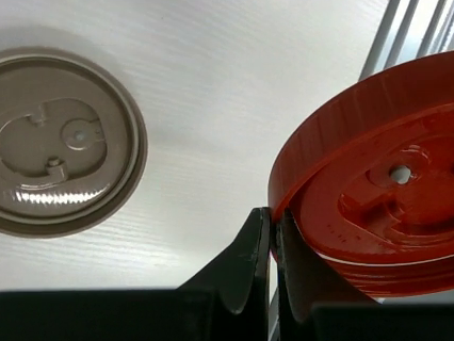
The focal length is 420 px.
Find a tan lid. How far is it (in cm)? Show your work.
Location: (36, 139)
Edge pixels: (36, 49), (36, 234)
Span in pixels = 234 - 49 = 185 px
True span ≈ 11.3 cm
Depth = focal length * true span / span in pixels = 420 * 11.3 / 185 = 25.7 cm
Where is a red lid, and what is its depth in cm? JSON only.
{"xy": [451, 169], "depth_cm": 14.7}
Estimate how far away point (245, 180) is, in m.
0.329
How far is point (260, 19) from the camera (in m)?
0.292
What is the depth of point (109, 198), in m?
0.278
